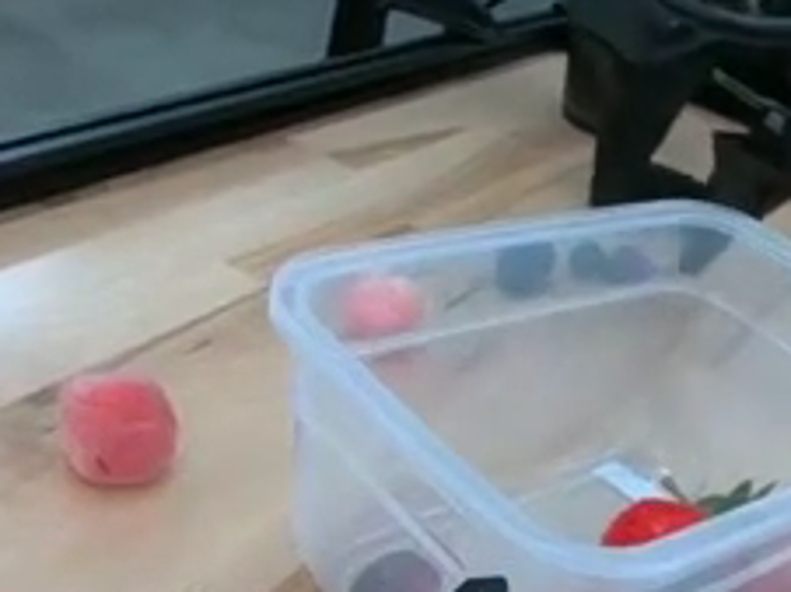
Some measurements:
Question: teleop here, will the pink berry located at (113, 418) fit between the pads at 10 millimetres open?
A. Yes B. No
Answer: B

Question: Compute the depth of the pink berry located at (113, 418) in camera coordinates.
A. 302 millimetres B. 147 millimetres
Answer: A

